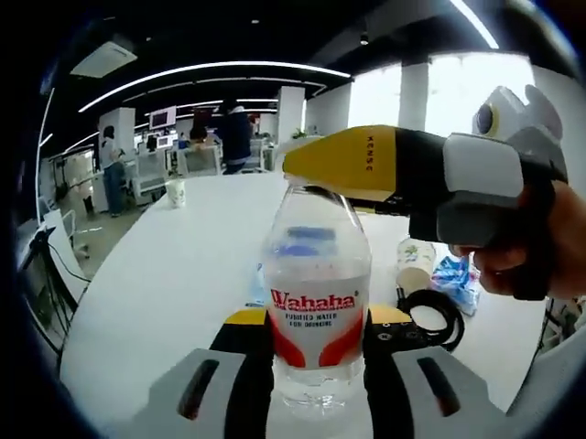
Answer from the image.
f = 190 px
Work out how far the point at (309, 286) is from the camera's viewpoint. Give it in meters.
The depth is 0.072 meters.

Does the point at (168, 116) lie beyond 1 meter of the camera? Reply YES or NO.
YES.

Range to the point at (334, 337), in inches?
It's 3.0 inches away.

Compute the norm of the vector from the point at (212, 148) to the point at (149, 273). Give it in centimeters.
Approximately 198.9 centimeters.

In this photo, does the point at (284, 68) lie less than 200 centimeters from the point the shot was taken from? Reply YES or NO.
NO.

